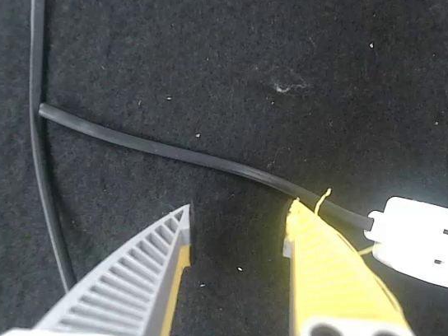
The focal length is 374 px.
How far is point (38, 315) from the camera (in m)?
0.14
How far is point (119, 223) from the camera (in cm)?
14.2
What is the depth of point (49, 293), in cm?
13.8
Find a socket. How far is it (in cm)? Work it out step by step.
Pixel: (439, 247)
Edge pixels: (427, 281), (447, 208)
Span in the image = √((447 − 427)² + (281 − 208)²) = 76 px
Actual span ≈ 2.9 cm
Depth = focal length × actual span / span in the image = 374 × 2.9 / 76 = 14.3 cm
